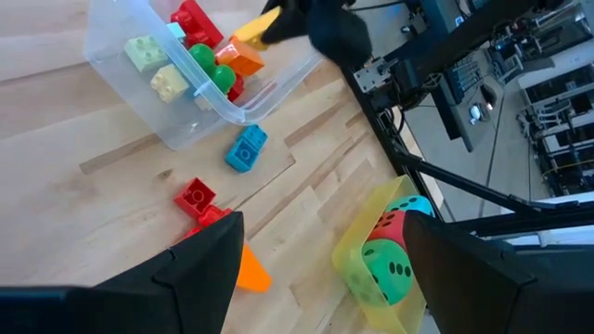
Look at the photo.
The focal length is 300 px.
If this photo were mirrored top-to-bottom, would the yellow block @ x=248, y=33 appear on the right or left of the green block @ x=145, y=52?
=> right
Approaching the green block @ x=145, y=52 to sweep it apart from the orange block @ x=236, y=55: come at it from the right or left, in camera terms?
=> right
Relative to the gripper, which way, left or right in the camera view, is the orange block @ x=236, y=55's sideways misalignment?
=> left
